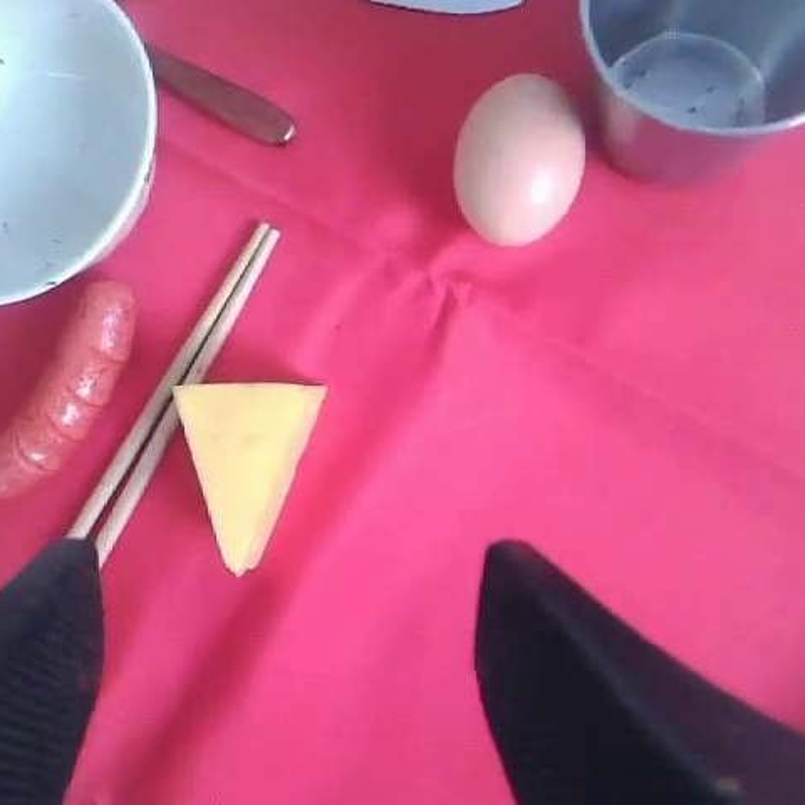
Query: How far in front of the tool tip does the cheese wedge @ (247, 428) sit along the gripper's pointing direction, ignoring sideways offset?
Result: 160mm
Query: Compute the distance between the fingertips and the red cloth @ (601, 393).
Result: 203mm
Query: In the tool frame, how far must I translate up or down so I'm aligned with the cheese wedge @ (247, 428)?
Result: down 47mm
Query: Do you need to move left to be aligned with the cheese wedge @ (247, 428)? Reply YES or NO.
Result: YES
